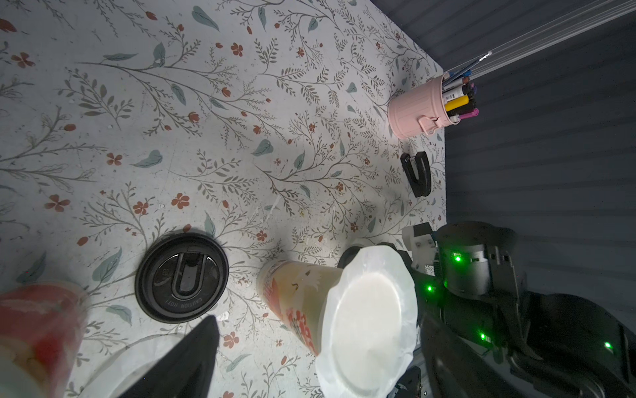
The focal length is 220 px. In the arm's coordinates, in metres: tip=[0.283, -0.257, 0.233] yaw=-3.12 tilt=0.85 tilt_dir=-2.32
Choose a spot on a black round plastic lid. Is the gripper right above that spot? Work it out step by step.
Black round plastic lid: pixel (184, 270)
Spot straight below the gripper: (207, 263)
Error right in the picture ≈ -0.022 m
Error up in the picture ≈ -0.004 m
Picture right, in the arm's axes = (cos(yaw), sin(yaw)) = (cos(-3.12), sin(-3.12)) = (-1.000, -0.022)
Picture up, in the arm's axes = (-sin(yaw), cos(yaw)) = (0.022, -1.000)
Move = error right × picture right + error up × picture up = -0.022 × (-1.000, -0.022) + (-0.004) × (0.022, -1.000) = (0.022, 0.004) m
Goal = tip + move = (0.283, -0.257) + (0.022, 0.004) = (0.305, -0.253) m
Distance to move = √(0.022² + 0.004²) = 0.022 m
Lined up (within 0.02 m)? 0.022 ≥ 0.02, so no
